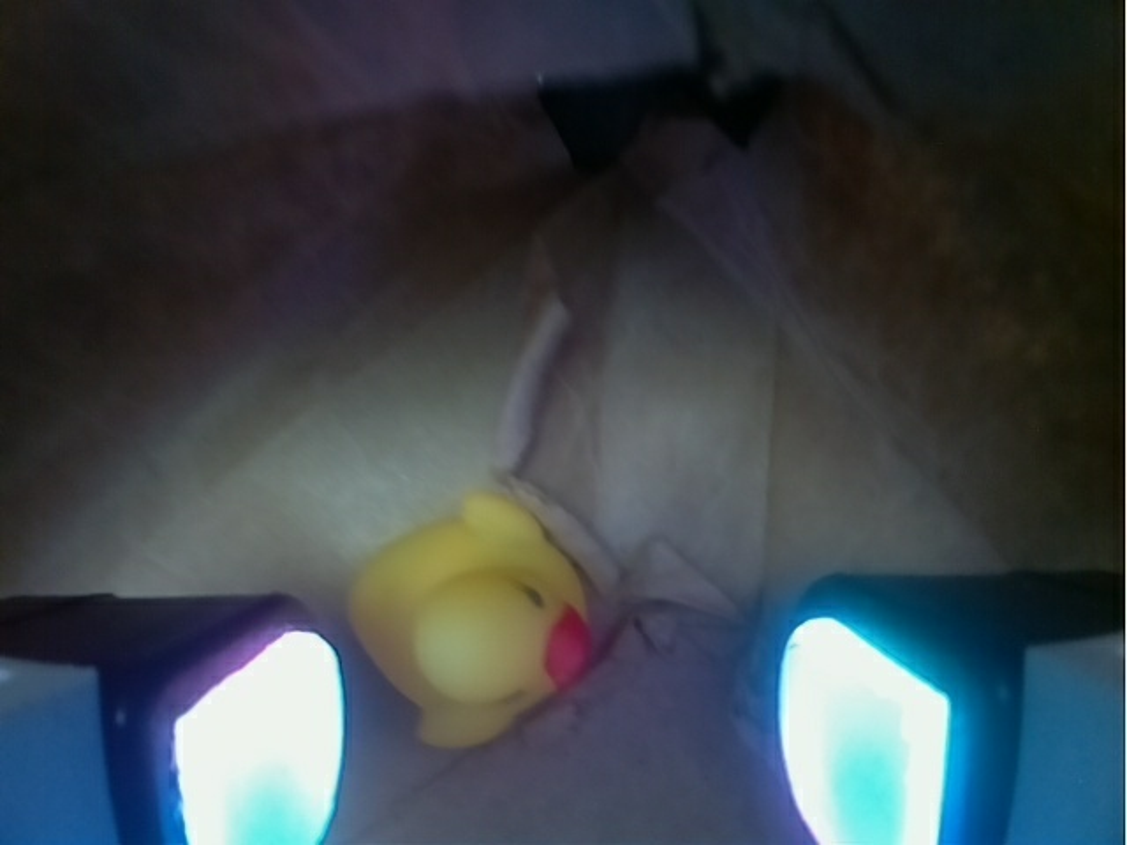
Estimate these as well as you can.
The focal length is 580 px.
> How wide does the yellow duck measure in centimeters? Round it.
3
